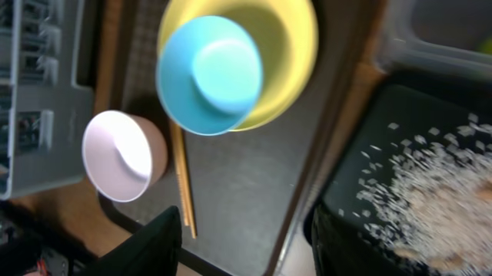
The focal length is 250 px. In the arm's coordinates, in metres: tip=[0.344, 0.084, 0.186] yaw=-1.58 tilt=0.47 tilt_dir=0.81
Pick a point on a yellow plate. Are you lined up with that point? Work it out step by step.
Yellow plate: at (279, 22)
Where the gripper would land: (305, 150)
Offset right in the image ≈ -0.030 m
Offset up in the image ≈ 0.137 m
Image right, in the arm's axes = (cos(yaw), sin(yaw)) = (cos(-1.58), sin(-1.58)) = (-0.009, -1.000)
Image up, in the arm's axes = (-sin(yaw), cos(yaw)) = (1.000, -0.009)
Move = offset right · image right + offset up · image up = -0.030 · (-0.009, -1.000) + 0.137 · (1.000, -0.009) = (0.137, 0.029) m
New position = tip + move = (0.344, 0.084) + (0.137, 0.029) = (0.481, 0.113) m
Distance to move = √(0.137² + 0.029²) = 0.140 m
Lined up (within 0.02 m)? 0.140 ≥ 0.02, so no
